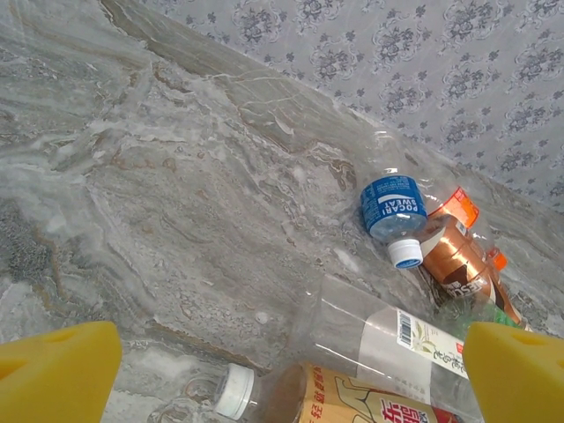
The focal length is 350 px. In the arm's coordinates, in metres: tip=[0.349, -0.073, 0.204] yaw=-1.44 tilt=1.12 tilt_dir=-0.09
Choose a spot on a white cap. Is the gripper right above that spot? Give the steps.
White cap: pixel (233, 391)
Where the gripper would land: (175, 411)
Offset right in the picture ≈ 0.026 m
Offset up in the picture ≈ 0.008 m
Picture right, in the arm's axes = (cos(yaw), sin(yaw)) = (cos(-1.44), sin(-1.44)) = (0.130, -0.991)
Picture up, in the arm's axes = (-sin(yaw), cos(yaw)) = (0.991, 0.130)
Move = offset right × picture right + offset up × picture up = 0.026 × (0.130, -0.991) + 0.008 × (0.991, 0.130) = (0.011, -0.025) m
New position = tip + move = (0.349, -0.073) + (0.011, -0.025) = (0.360, -0.098) m
Length of the move = √(0.011² + (-0.025)²) = 0.027 m
Lined up (within 0.02 m)? 0.027 ≥ 0.02, so no
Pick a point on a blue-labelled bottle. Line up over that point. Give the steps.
Blue-labelled bottle: pixel (392, 203)
Where the gripper would land: (175, 411)
Offset right in the picture ≈ 0.170 m
Offset up in the picture ≈ 0.186 m
Picture right, in the arm's axes = (cos(yaw), sin(yaw)) = (cos(-1.44), sin(-1.44)) = (0.130, -0.991)
Picture up, in the arm's axes = (-sin(yaw), cos(yaw)) = (0.991, 0.130)
Move = offset right × picture right + offset up × picture up = 0.170 × (0.130, -0.991) + 0.186 × (0.991, 0.130) = (0.206, -0.144) m
New position = tip + move = (0.349, -0.073) + (0.206, -0.144) = (0.555, -0.217) m
Length of the move = √(0.206² + (-0.144)²) = 0.251 m
Lined up already (within 0.02 m)? 0.251 ≥ 0.02, so no
